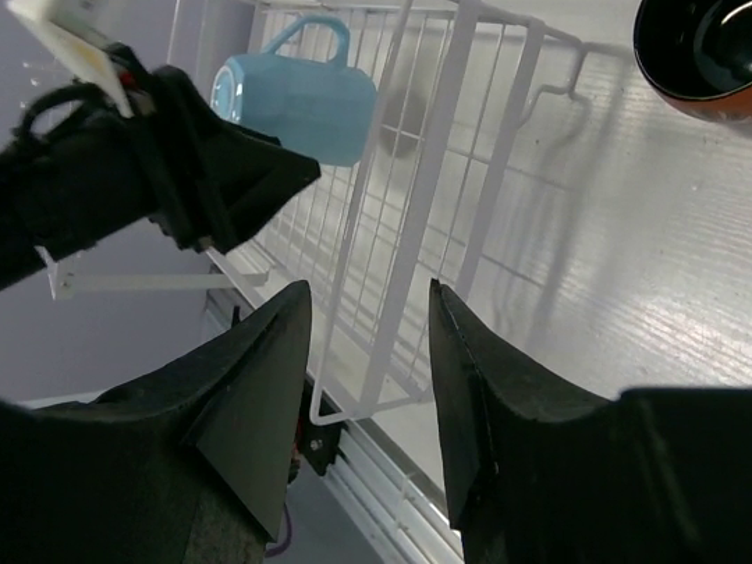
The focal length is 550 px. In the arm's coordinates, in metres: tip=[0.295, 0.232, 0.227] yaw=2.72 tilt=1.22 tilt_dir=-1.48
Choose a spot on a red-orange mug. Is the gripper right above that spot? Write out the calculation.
Red-orange mug: at (738, 21)
Where the gripper would land: (721, 284)
Offset right in the image ≈ 0.024 m
Offset up in the image ≈ 0.123 m
Image right, in the arm's axes = (cos(yaw), sin(yaw)) = (cos(2.72), sin(2.72)) = (-0.912, 0.409)
Image up, in the arm's axes = (-sin(yaw), cos(yaw)) = (-0.409, -0.912)
Move = offset right × image right + offset up × image up = 0.024 × (-0.912, 0.409) + 0.123 × (-0.409, -0.912) = (-0.072, -0.102) m
New position = tip + move = (0.295, 0.232) + (-0.072, -0.102) = (0.223, 0.130) m
Length of the move = √((-0.072)² + (-0.102)²) = 0.125 m
Lined up (within 0.02 m)? 0.125 ≥ 0.02, so no
